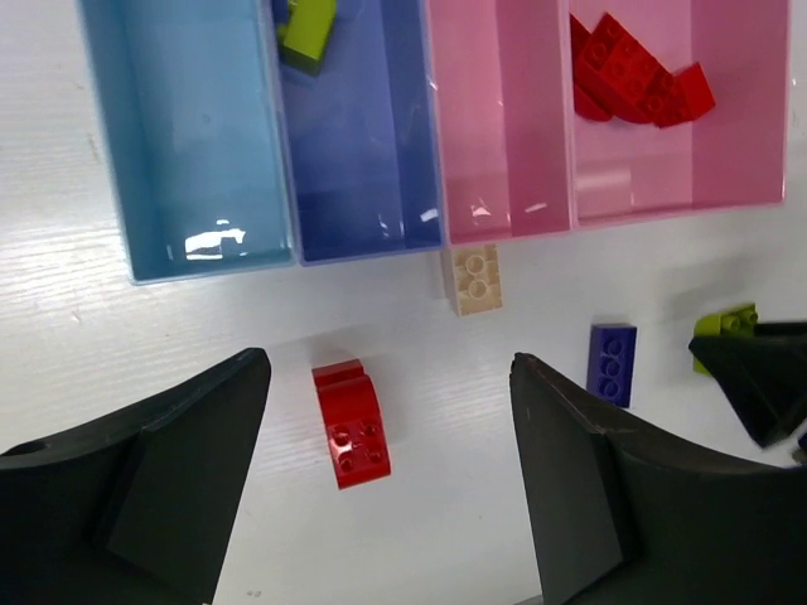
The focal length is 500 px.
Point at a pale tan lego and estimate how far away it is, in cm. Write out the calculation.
Position in the image: (477, 277)
Endpoints: (453, 283), (500, 276)
Size in pixels = sqrt((500 - 453)^2 + (283 - 276)^2) = 48 px
Real size: about 3.1 cm
Distance from the camera = focal length * real size / size in pixels = 500 * 3.1 / 48 = 32.3 cm
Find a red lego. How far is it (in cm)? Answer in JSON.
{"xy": [351, 422], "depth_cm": 27.1}
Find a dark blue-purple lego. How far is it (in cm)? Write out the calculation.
Position in the image: (612, 363)
Endpoints: (587, 363), (634, 367)
Size in pixels = sqrt((634 - 587)^2 + (367 - 363)^2) = 47 px
Real size: about 3.6 cm
Distance from the camera = focal length * real size / size in pixels = 500 * 3.6 / 47 = 38.3 cm
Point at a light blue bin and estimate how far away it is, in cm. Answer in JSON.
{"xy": [189, 151], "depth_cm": 27.9}
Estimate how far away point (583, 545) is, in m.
0.09
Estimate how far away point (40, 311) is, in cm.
27.5
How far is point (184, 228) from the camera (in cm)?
28.4
